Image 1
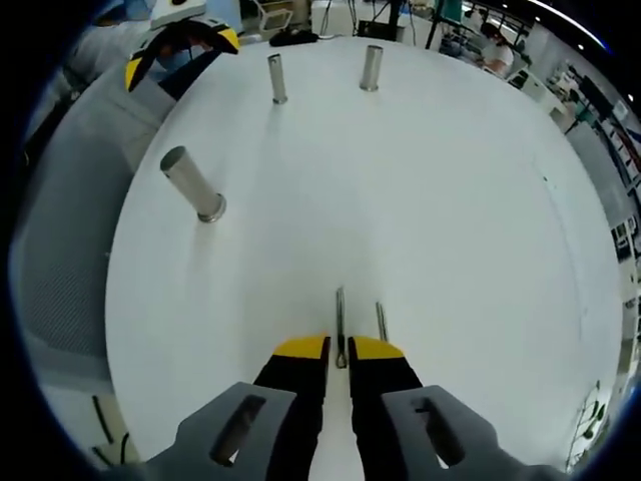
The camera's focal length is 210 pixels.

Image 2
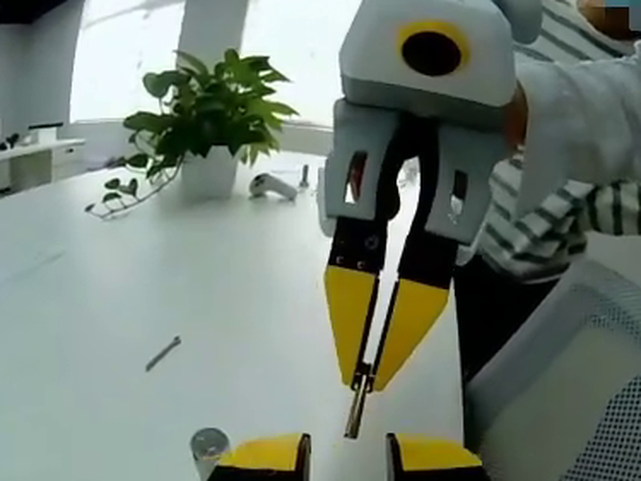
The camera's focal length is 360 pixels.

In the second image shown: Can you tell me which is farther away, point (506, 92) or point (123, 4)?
point (123, 4)
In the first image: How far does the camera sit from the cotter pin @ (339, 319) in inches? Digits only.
5.1
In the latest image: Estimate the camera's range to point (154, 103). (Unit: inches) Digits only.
113.4
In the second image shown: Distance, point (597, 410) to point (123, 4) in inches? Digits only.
168.5
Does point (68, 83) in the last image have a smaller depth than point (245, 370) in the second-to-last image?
Nope
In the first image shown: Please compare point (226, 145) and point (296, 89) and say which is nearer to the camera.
point (226, 145)
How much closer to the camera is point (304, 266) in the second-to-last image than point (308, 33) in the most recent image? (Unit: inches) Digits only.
85.4
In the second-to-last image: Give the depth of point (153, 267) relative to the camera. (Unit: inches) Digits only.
5.3
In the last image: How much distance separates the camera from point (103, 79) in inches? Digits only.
118.4
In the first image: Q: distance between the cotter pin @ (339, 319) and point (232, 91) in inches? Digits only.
12.7
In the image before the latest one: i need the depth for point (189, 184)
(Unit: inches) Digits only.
4.3
